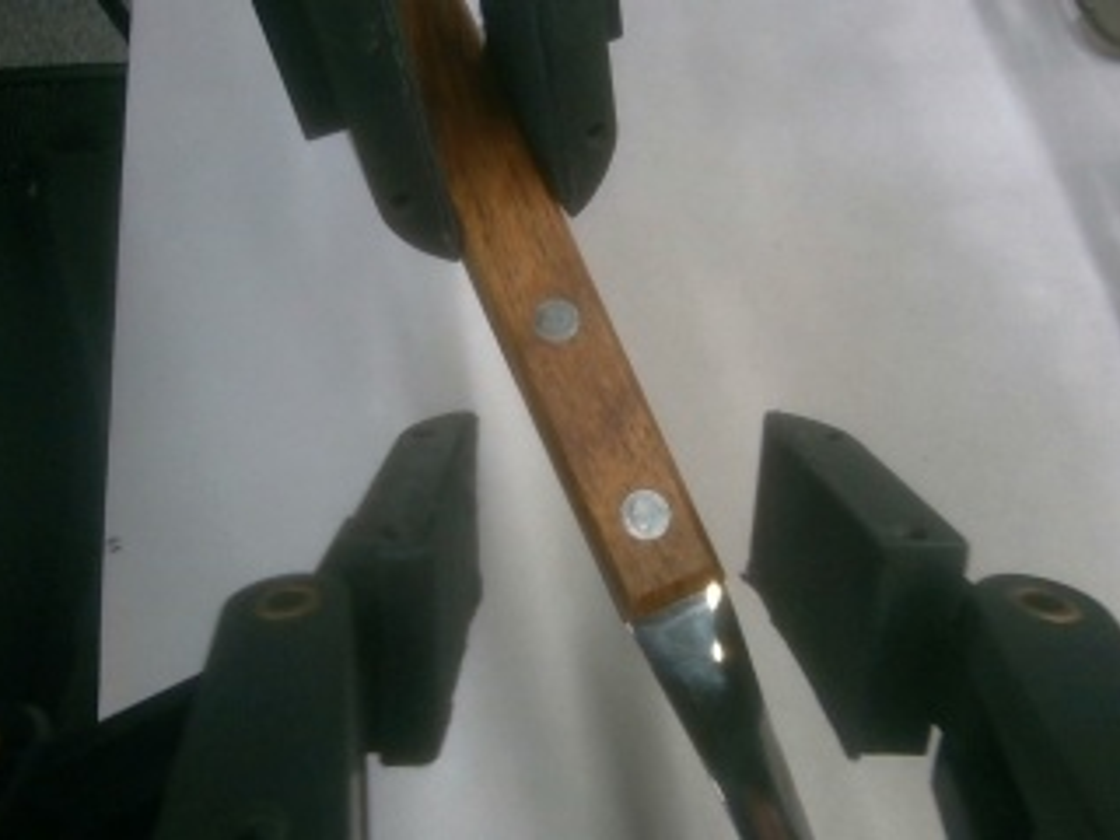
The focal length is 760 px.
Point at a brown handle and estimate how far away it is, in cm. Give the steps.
Pixel: (526, 267)
Opposite edges: (490, 323), (590, 279)
Apparent size = √((590 − 490)² + (323 − 279)²) = 109 px
Actual size ≈ 1.3 cm
Depth = focal length × actual size ÷ apparent size = 760 × 1.3 ÷ 109 = 9.1 cm
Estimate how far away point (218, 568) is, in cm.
14.4
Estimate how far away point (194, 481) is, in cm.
14.8
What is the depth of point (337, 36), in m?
0.081
